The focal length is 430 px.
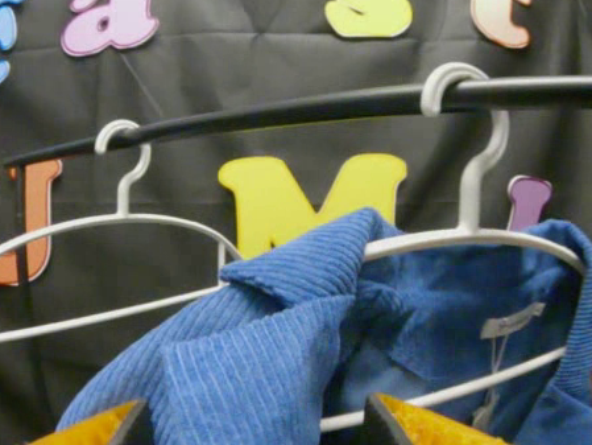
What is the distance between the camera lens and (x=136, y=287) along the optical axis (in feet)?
2.265

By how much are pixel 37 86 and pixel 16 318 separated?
532mm

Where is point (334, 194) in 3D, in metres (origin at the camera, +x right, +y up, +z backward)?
(0.066, 0.053, -0.717)

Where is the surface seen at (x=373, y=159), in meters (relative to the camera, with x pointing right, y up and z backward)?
(0.137, 0.125, -0.723)

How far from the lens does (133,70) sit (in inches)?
27.24

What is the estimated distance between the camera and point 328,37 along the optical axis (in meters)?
0.719

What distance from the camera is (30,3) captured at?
2.186 feet

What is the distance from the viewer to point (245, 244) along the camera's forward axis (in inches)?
27.38

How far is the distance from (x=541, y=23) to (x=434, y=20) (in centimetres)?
28.9

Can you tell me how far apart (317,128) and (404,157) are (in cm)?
16.7

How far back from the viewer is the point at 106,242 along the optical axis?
685 millimetres

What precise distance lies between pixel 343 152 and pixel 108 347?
22.89 inches

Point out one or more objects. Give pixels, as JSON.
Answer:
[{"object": "blue corduroy shirt", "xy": [239, 399]}, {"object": "empty white hanger", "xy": [53, 266]}]

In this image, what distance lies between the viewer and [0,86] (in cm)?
67.3

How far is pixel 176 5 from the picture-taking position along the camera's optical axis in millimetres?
694
